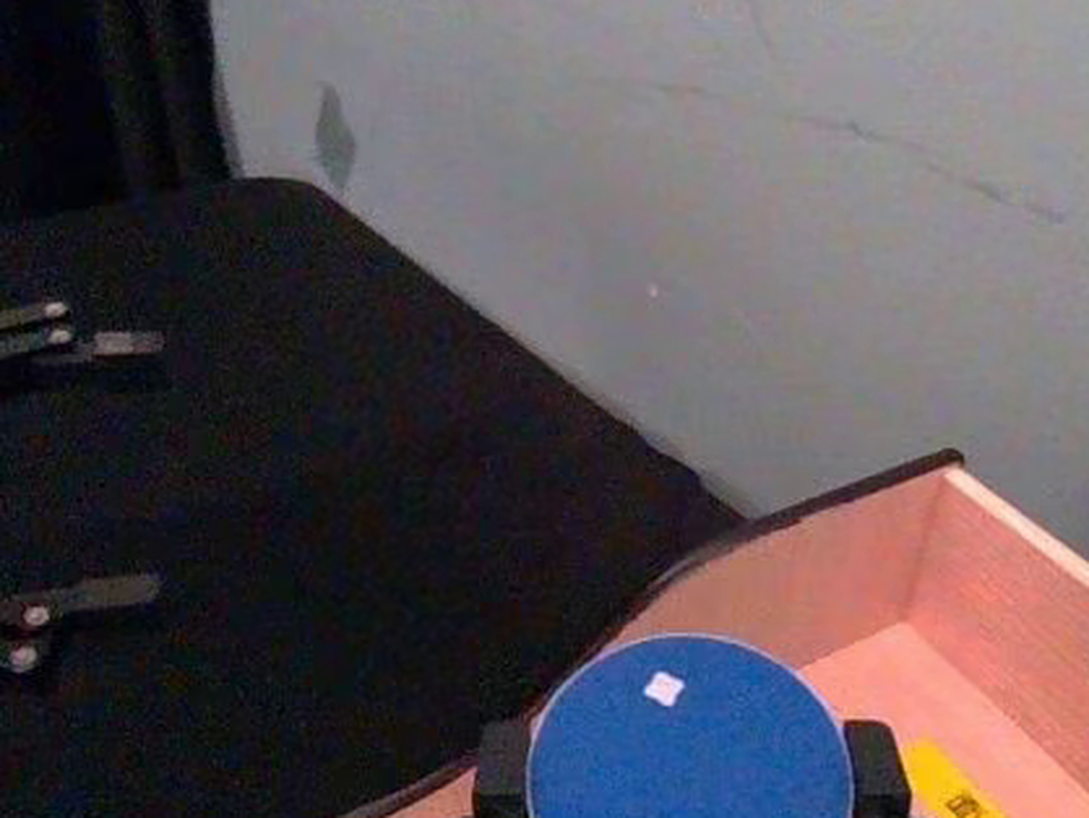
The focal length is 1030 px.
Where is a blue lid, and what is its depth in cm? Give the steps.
Position in the image: (689, 788)
Endpoints: (527, 786), (850, 786)
Size in pixels = 850 − 527 = 323 px
Physical size ≈ 4.6 cm
Distance from the camera = focal length × physical size ÷ size in pixels = 1030 × 4.6 ÷ 323 = 14.7 cm
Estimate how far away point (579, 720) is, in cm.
15.3
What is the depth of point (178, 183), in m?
0.858
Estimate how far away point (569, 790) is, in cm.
14.7
